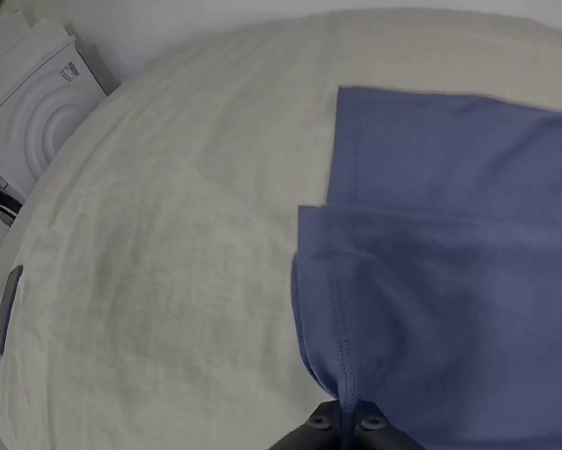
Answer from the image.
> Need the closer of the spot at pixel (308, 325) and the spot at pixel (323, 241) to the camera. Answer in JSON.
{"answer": "spot at pixel (308, 325)"}
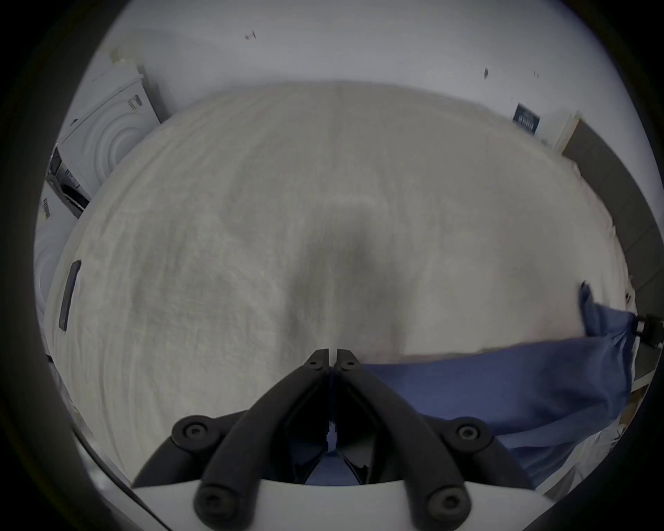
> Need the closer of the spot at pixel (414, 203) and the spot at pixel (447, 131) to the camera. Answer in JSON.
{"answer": "spot at pixel (414, 203)"}
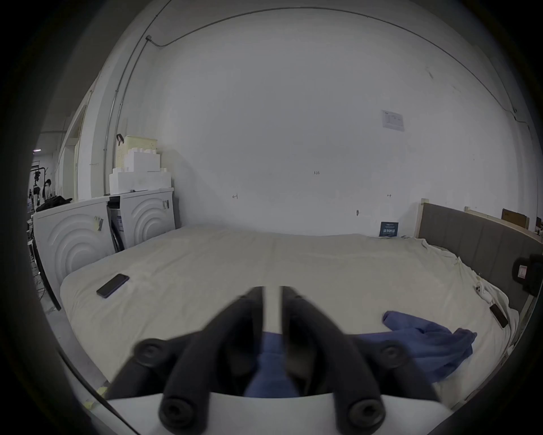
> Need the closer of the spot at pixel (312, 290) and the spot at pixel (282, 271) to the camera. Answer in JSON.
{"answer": "spot at pixel (312, 290)"}
